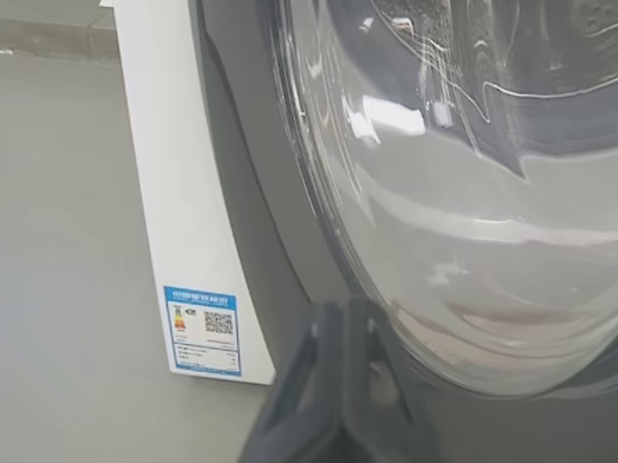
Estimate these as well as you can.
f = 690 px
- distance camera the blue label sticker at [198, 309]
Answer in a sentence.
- The blue label sticker at [198, 309] sits 0.594 metres from the camera.
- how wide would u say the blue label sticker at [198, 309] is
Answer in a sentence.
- The blue label sticker at [198, 309] is approximately 0.062 metres in width.
